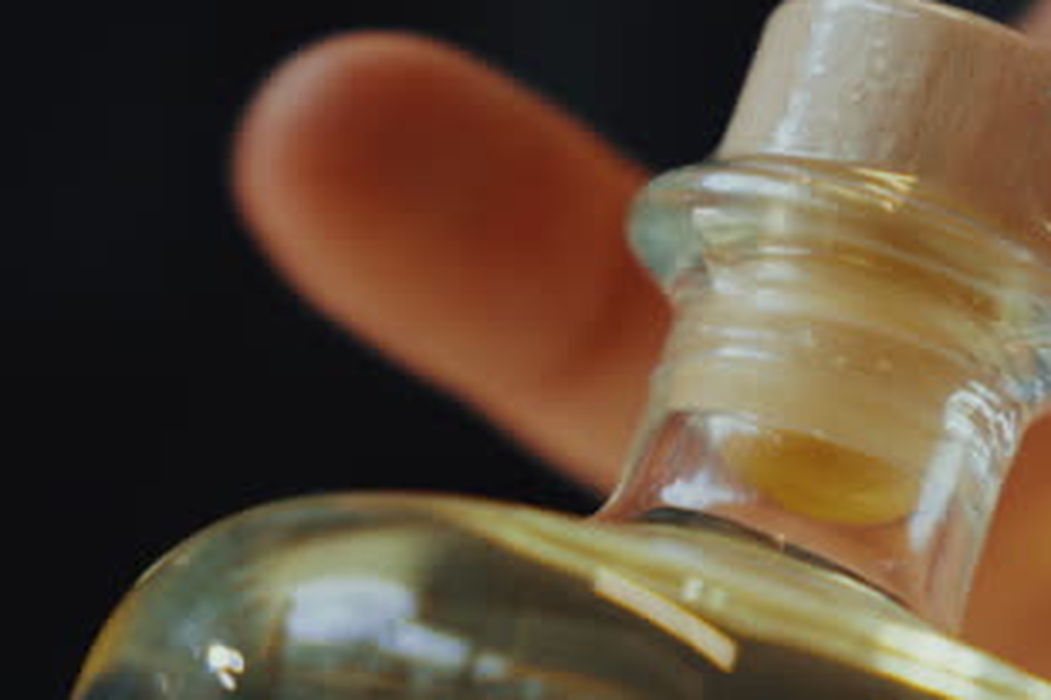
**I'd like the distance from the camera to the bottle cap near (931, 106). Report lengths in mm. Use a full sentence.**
The bottle cap near (931, 106) lies at roughly 220 millimetres from the camera.

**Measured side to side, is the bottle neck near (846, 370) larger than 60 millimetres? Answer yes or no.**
No

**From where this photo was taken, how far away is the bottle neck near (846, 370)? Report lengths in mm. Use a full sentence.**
From where the picture was taken, the bottle neck near (846, 370) is about 223 millimetres away.

